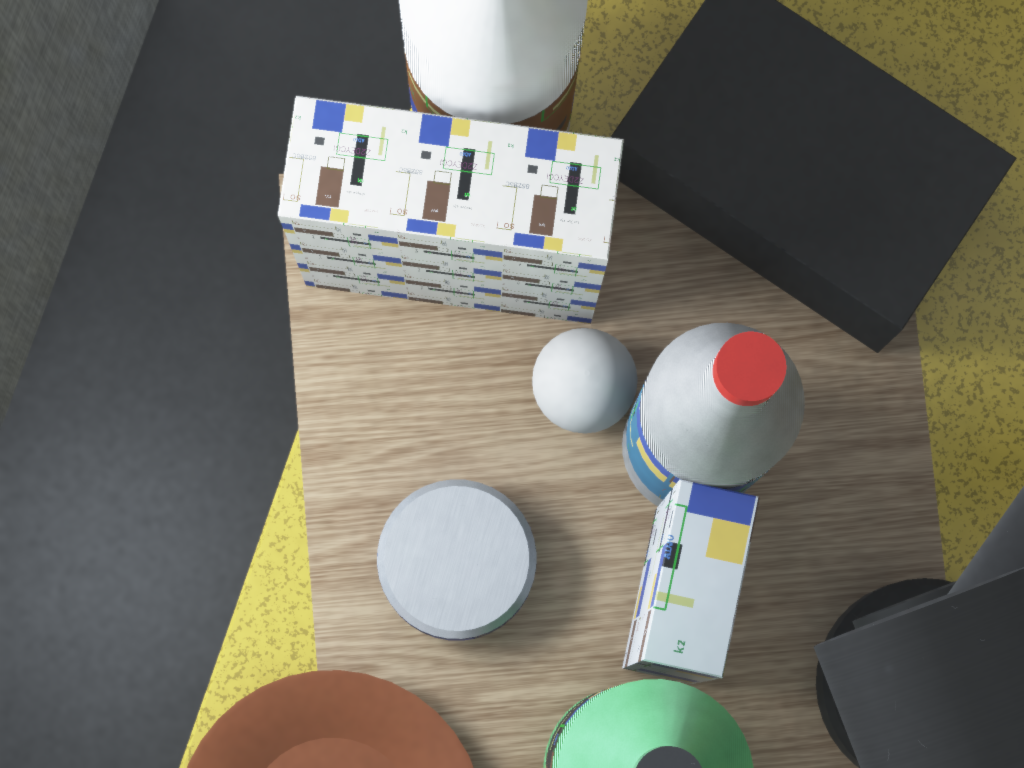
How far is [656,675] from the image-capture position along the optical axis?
1310 millimetres

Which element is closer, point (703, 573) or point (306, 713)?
point (703, 573)

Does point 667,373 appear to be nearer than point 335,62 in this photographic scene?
Yes

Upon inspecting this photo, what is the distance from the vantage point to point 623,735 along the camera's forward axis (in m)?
1.05

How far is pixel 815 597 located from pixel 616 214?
23.8 cm

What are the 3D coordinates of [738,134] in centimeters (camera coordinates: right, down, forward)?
(11.9, -13.1, 127.7)

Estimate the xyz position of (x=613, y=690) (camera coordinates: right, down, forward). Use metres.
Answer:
(0.045, 0.137, 1.084)

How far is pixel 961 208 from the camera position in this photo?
4.175 feet

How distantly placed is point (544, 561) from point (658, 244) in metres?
0.19

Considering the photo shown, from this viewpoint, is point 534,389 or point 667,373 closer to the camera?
point 667,373

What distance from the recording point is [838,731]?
1283 mm

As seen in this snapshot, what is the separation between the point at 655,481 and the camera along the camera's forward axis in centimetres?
124.6

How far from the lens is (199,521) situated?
2045 millimetres

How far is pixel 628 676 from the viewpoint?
131.8cm

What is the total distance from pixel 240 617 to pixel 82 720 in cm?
74.8

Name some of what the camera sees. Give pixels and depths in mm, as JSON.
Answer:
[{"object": "can", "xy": [456, 559], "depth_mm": 1290}, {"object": "ball", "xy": [584, 380], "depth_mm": 1283}]

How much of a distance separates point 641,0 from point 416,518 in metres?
0.32

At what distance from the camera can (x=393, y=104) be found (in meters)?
2.10
